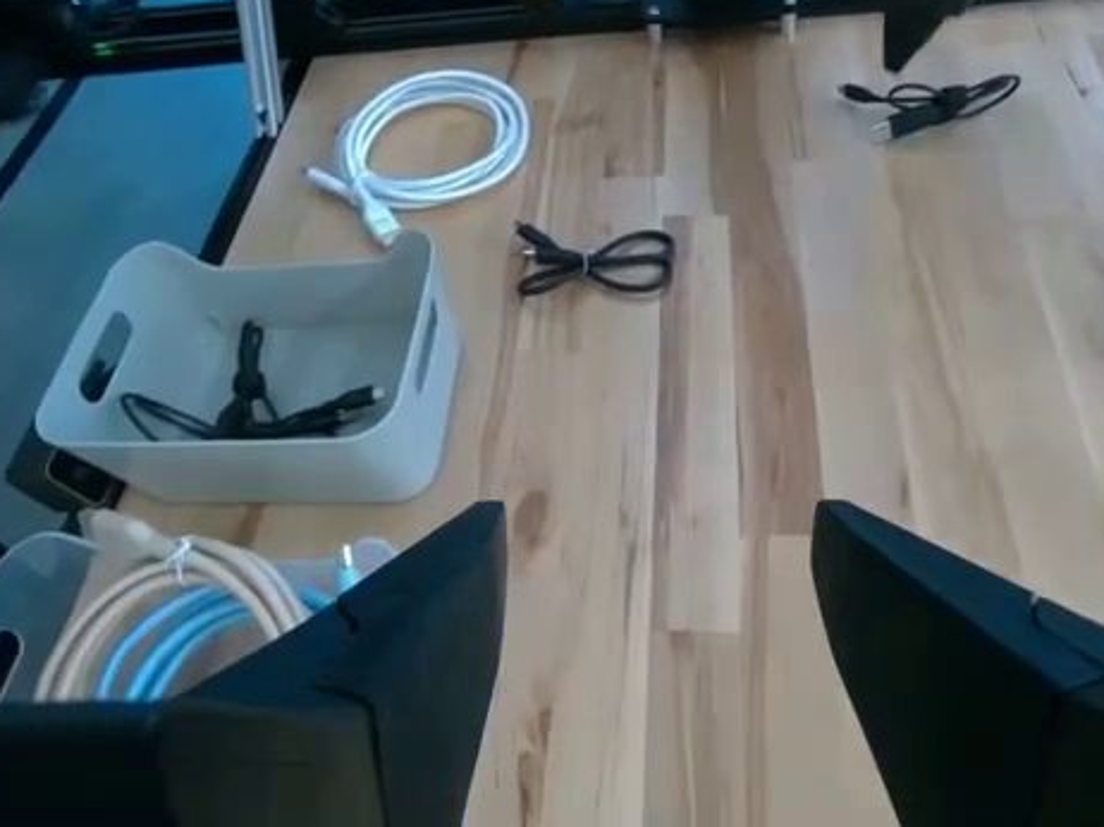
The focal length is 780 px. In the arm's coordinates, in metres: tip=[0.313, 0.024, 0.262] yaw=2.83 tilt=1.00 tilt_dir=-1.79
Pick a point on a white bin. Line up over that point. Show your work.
White bin: pixel (357, 321)
Spot straight below the gripper: (719, 822)
Error right in the image ~ -0.202 m
Error up in the image ~ 0.283 m
Image right, in the arm's axes = (cos(yaw), sin(yaw)) = (cos(2.83), sin(2.83)) = (-0.952, 0.307)
Image up, in the arm's axes = (-sin(yaw), cos(yaw)) = (-0.307, -0.952)
Move = error right * image right + error up * image up = -0.202 * (-0.952, 0.307) + 0.283 * (-0.307, -0.952) = (0.105, -0.331) m
Goal = tip + move = (0.313, 0.024) + (0.105, -0.331) = (0.418, -0.307) m
Length of the move = sqrt(0.105**2 + (-0.331)**2) = 0.347 m
Lined up already (within 0.02 m)? 0.347 >= 0.02, so no
